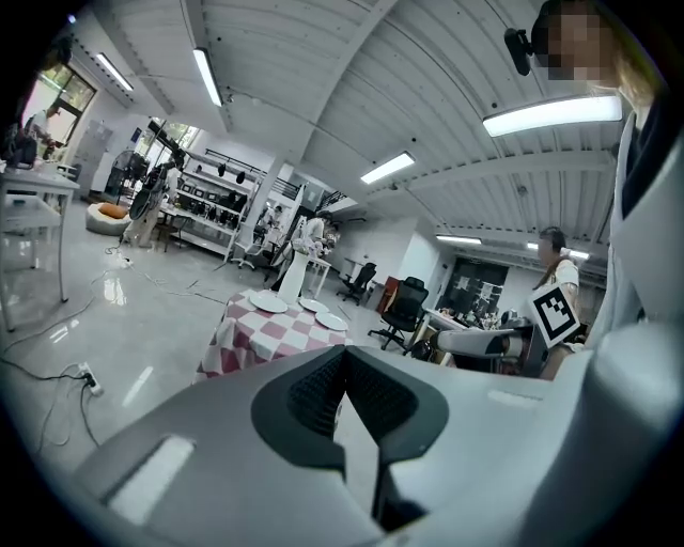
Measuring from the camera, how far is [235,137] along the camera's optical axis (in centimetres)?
264.4

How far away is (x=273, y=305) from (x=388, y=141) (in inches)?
105.96

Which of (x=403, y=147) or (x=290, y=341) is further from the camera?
(x=403, y=147)

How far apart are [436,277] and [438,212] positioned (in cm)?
216.9

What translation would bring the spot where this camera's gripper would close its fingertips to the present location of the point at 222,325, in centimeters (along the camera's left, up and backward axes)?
(35.5, -10.8, -27.5)

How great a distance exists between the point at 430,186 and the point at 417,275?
2.567m

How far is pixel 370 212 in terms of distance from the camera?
522.4 cm

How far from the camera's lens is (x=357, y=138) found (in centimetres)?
220.1

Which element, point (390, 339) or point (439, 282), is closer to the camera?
point (390, 339)

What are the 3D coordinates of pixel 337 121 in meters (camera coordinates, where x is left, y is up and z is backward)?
(0.103, 2.250, -1.938)

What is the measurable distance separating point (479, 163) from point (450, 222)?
7.411 feet

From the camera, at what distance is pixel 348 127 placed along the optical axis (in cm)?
201.3

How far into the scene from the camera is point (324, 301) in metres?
3.121

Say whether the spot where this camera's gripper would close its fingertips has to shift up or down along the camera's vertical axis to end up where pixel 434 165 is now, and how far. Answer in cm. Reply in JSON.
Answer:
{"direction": "up", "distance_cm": 168.0}

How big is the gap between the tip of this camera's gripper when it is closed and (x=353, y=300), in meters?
4.116

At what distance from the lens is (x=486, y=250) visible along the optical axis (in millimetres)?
3669

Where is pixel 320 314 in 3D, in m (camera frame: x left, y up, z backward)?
(0.105, -0.201, -0.693)

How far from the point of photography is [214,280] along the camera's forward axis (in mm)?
1855

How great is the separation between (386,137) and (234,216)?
2.991 metres

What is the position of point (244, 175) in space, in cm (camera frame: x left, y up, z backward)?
(189.4, 177.9, -252.7)

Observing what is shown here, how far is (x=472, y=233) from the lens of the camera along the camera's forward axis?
3248mm

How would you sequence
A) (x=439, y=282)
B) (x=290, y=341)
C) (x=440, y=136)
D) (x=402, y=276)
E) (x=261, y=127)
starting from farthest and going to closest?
(x=439, y=282) > (x=402, y=276) > (x=261, y=127) > (x=440, y=136) > (x=290, y=341)

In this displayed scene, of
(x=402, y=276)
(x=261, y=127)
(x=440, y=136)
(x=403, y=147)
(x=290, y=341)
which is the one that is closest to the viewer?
(x=290, y=341)

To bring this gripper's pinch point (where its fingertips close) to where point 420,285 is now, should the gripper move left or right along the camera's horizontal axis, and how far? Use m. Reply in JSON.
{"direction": "right", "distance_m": 1.210}

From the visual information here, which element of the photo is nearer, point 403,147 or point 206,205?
point 403,147

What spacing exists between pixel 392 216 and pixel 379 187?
1.418 m

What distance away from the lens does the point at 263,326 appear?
0.435m
